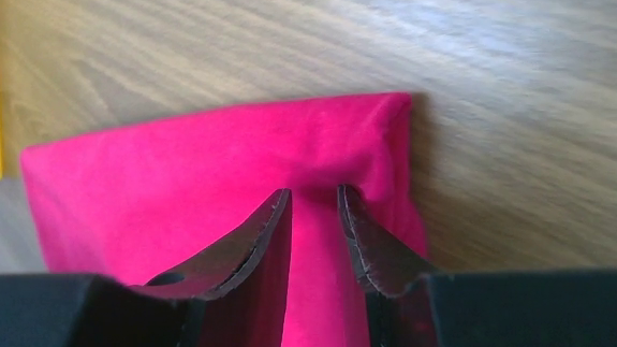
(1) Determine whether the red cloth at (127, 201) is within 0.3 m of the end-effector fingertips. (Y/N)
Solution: Y
